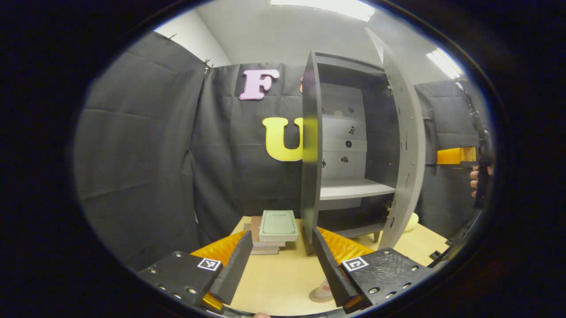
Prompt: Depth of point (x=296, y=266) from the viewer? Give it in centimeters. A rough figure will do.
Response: About 44 cm.

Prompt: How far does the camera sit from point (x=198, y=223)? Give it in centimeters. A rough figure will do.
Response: About 89 cm.

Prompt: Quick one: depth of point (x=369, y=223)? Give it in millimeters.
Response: About 535 mm.

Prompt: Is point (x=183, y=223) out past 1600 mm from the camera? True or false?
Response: False.

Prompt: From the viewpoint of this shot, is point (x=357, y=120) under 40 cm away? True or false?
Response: False.

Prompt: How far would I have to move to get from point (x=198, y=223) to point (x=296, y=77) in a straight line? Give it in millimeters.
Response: About 1549 mm.

